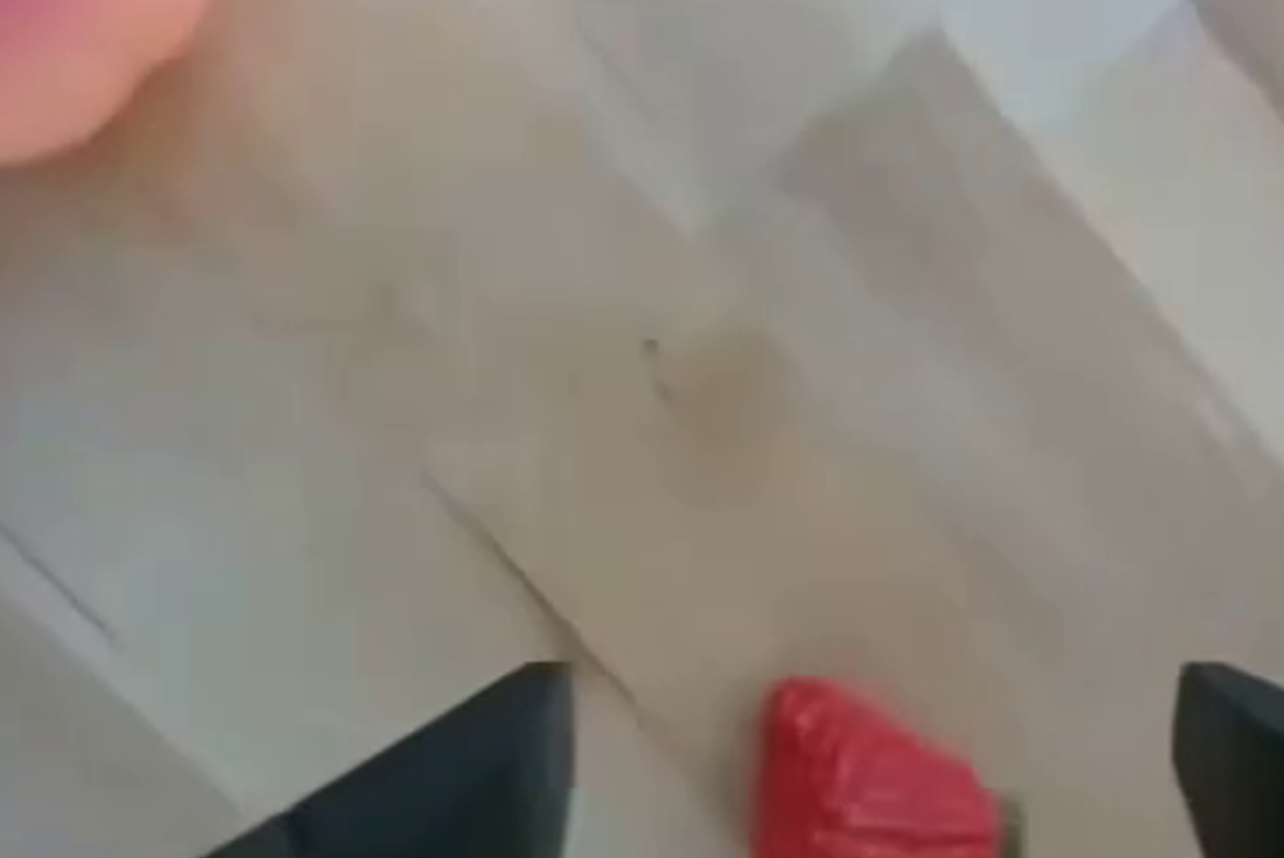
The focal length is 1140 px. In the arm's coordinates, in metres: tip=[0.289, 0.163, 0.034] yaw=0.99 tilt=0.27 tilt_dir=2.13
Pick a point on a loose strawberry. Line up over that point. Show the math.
Loose strawberry: at (876, 835)
Where the gripper would land: (835, 613)
Offset right in the image ≈ 0.000 m
Offset up in the image ≈ -0.020 m
Image right, in the arm's axes = (cos(yaw), sin(yaw)) = (cos(0.99), sin(0.99)) = (0.549, 0.836)
Image up, in the arm's axes = (-sin(yaw), cos(yaw)) = (-0.836, 0.549)
Move = offset right × image right + offset up × image up = 0.000 × (0.549, 0.836) + (-0.020) × (-0.836, 0.549) = (0.017, -0.011) m
Goal = tip + move = (0.289, 0.163) + (0.017, -0.011) = (0.306, 0.152) m
Length of the move = √(0.017² + (-0.011)²) = 0.02025 m
Already lined up (within 0.02 m)? 0.02025 ≥ 0.02, so no
